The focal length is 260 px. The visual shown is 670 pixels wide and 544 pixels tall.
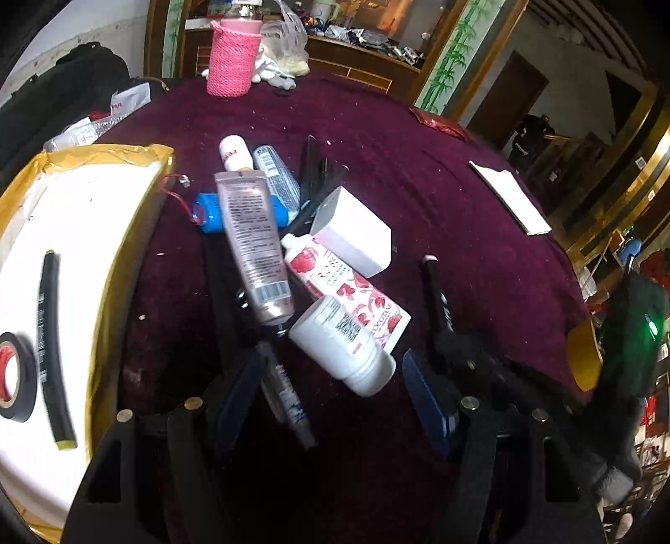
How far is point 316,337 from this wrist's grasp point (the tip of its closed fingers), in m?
0.01

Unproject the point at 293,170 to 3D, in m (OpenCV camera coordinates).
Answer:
(-0.040, -0.114, 0.243)

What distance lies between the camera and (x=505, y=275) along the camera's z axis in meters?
0.26

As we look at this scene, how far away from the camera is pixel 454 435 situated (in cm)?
6.3

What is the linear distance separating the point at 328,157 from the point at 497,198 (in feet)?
1.09

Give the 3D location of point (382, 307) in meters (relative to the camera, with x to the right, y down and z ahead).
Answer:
(0.034, 0.017, 0.170)

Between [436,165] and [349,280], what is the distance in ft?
1.05

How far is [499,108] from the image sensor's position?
2.84 m

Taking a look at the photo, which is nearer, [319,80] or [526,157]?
[319,80]

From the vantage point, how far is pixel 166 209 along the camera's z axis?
17.5 centimetres

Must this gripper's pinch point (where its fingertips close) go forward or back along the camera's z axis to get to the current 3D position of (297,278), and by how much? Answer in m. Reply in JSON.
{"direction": "forward", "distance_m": 0.030}

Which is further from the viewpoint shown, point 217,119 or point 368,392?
point 217,119

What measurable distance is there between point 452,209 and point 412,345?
0.691 ft

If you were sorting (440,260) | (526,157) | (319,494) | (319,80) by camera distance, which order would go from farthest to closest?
1. (526,157)
2. (319,80)
3. (440,260)
4. (319,494)

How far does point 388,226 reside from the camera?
239 millimetres

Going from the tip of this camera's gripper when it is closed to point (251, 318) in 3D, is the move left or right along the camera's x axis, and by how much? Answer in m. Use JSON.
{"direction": "left", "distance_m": 0.050}

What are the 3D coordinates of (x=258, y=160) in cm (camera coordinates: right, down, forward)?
(-6.9, -11.2, 21.3)

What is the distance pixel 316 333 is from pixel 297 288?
0.06 meters

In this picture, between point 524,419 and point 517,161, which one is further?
point 517,161

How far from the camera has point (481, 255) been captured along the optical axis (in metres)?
0.27

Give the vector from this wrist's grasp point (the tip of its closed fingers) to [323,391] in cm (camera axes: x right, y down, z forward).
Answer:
(-0.5, 3.0, 1.1)

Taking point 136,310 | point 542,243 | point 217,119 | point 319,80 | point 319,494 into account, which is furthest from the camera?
point 319,80

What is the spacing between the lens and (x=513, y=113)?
9.244 ft

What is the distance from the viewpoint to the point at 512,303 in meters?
0.24

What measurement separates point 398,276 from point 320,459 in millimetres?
149

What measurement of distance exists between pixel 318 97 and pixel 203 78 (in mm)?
236

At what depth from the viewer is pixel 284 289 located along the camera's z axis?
0.14 metres
